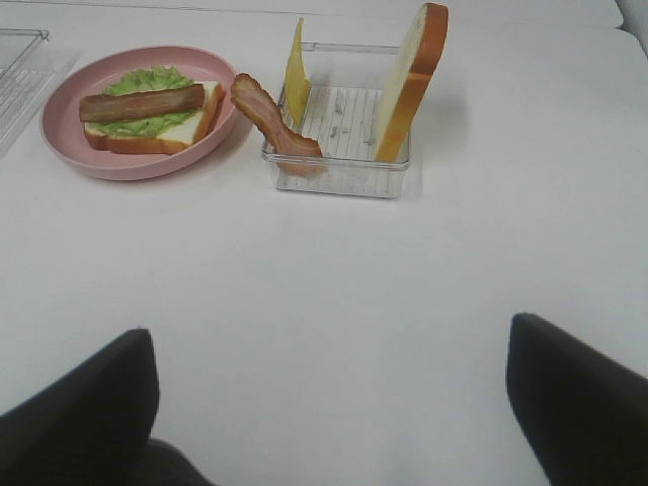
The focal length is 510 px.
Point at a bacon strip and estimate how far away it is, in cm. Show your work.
Location: (149, 103)
Edge pixels: (79, 111), (203, 97)
Size in the image = √((203 − 79)² + (111 − 97)²) = 125 px
Actual size ≈ 12.3 cm
Depth = focal length × actual size / size in the image = 510 × 12.3 / 125 = 50.2 cm
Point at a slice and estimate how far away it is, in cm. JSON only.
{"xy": [421, 48], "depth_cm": 40.4}
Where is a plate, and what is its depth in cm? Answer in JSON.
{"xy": [62, 129], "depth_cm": 52.7}
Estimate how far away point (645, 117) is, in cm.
53.6
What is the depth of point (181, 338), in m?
0.385
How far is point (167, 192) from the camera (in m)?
0.484
